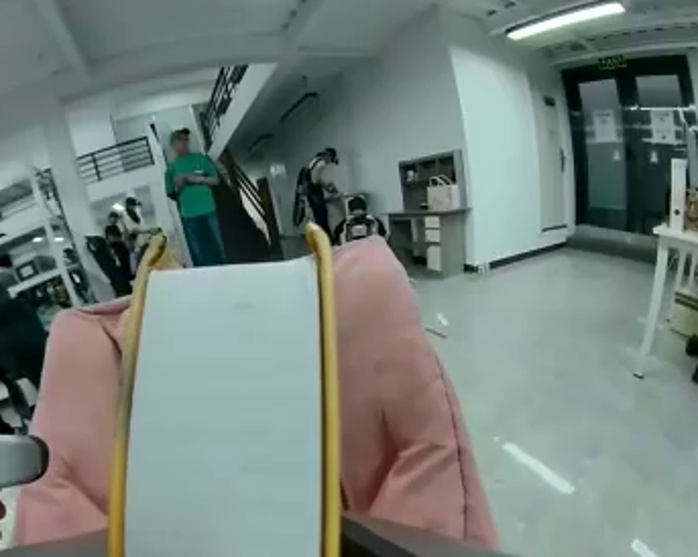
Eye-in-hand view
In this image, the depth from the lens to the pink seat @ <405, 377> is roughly 0.36 m.
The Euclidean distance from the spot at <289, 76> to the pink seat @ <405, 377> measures 4.61 m.
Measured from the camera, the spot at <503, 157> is 3.48 m away.
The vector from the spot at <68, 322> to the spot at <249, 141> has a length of 5.69 m.
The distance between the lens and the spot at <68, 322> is 0.41 m.
